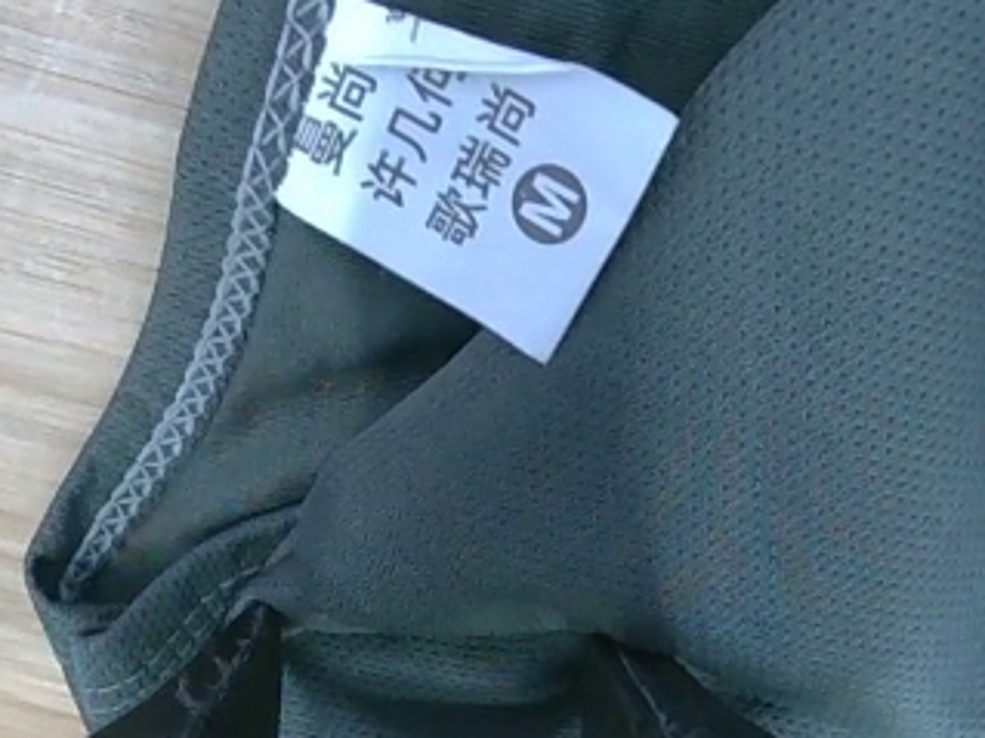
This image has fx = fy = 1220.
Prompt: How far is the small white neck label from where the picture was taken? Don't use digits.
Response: one hundred twenty millimetres

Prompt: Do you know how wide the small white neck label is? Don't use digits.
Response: thirty-four millimetres

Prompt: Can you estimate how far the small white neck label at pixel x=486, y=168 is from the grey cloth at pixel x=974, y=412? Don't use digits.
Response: fifty-seven millimetres

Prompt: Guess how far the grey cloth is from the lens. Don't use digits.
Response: one hundred twenty-eight millimetres

